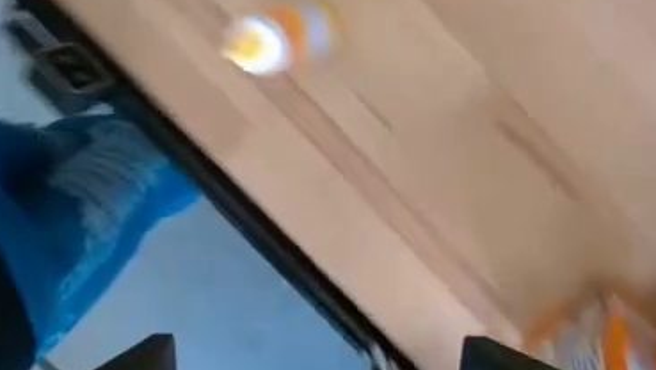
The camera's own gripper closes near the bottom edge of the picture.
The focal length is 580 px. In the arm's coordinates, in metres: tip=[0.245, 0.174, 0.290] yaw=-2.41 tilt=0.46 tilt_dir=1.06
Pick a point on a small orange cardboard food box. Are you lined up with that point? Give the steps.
Small orange cardboard food box: pixel (598, 340)
Where the gripper would land: (499, 75)
Offset right in the image ~ 0.086 m
Offset up in the image ~ -0.133 m
Image right, in the arm's axes = (cos(yaw), sin(yaw)) = (cos(-2.41), sin(-2.41)) = (-0.744, -0.668)
Image up, in the arm's axes = (-sin(yaw), cos(yaw)) = (0.668, -0.744)
Move = offset right * image right + offset up * image up = 0.086 * (-0.744, -0.668) + (-0.133) * (0.668, -0.744) = (-0.153, 0.042) m
Target = tip + move = (0.245, 0.174) + (-0.153, 0.042) = (0.092, 0.216) m
Distance to move = sqrt((-0.153)**2 + 0.042**2) = 0.159 m
Lined up (within 0.02 m)? 0.159 >= 0.02, so no
